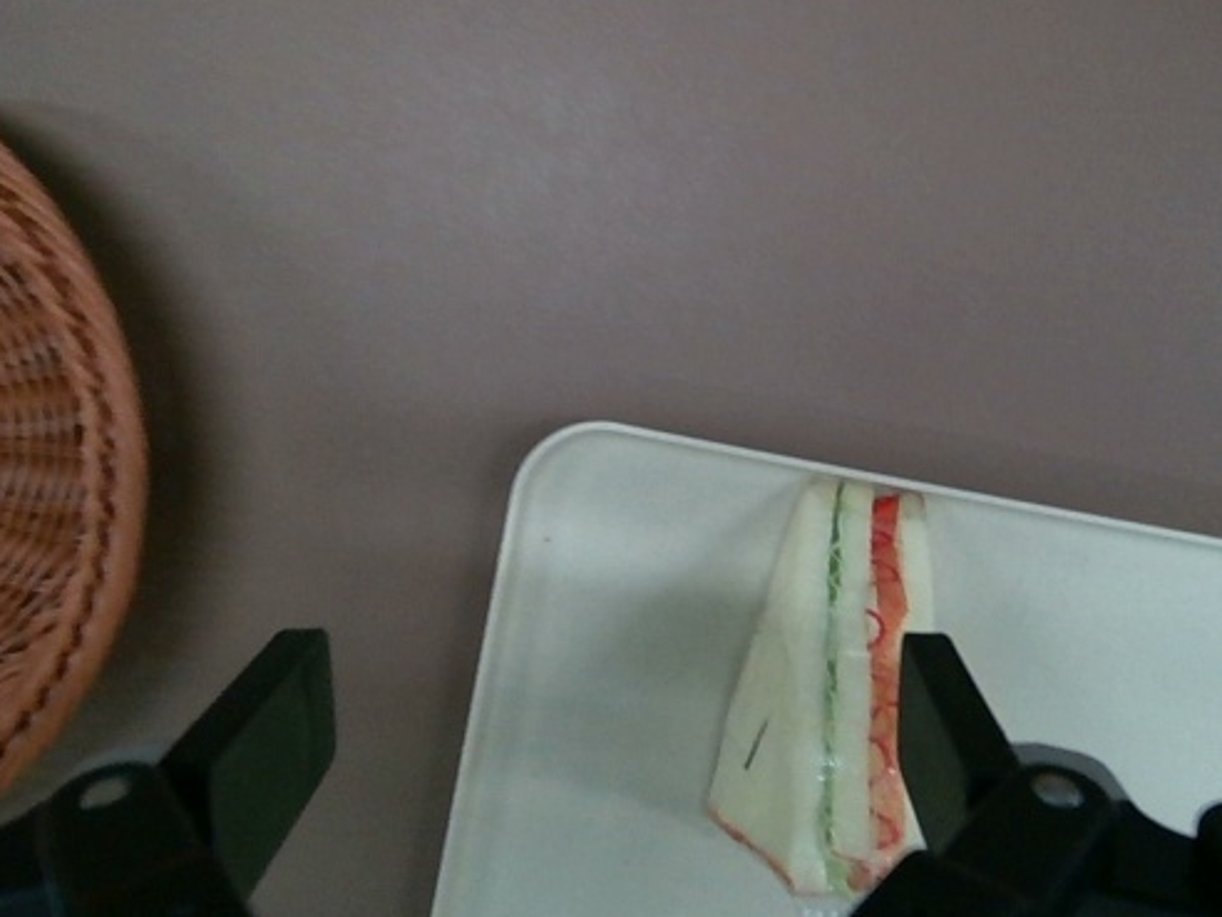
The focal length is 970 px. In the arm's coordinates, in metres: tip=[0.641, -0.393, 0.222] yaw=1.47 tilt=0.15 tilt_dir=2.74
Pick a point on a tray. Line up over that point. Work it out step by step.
Tray: at (1215, 669)
Where the gripper would land: (636, 460)
Error right in the image ≈ 0.235 m
Error up in the image ≈ -0.091 m
Image right, in the arm's axes = (cos(yaw), sin(yaw)) = (cos(1.47), sin(1.47)) = (0.101, 0.995)
Image up, in the arm's axes = (-sin(yaw), cos(yaw)) = (-0.995, 0.101)
Move = error right * image right + error up * image up = 0.235 * (0.101, 0.995) + (-0.091) * (-0.995, 0.101) = (0.114, 0.225) m
New position = tip + move = (0.641, -0.393) + (0.114, 0.225) = (0.755, -0.168) m
Distance to move = sqrt(0.114^2 + 0.225^2) = 0.252 m
Already lined up (within 0.02 m)? 0.252 >= 0.02, so no
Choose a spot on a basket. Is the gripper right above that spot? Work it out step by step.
Basket: at (18, 416)
Where the gripper would land: (636, 460)
Error right in the image ≈ -0.226 m
Error up in the image ≈ 0.021 m
Image right, in the arm's axes = (cos(yaw), sin(yaw)) = (cos(1.47), sin(1.47)) = (0.101, 0.995)
Image up, in the arm's axes = (-sin(yaw), cos(yaw)) = (-0.995, 0.101)
Move = error right * image right + error up * image up = -0.226 * (0.101, 0.995) + 0.021 * (-0.995, 0.101) = (-0.044, -0.223) m
New position = tip + move = (0.641, -0.393) + (-0.044, -0.223) = (0.597, -0.616) m
Distance to move = sqrt((-0.044)^2 + (-0.223)^2) = 0.227 m
Lined up (within 0.02 m)? 0.227 >= 0.02, so no
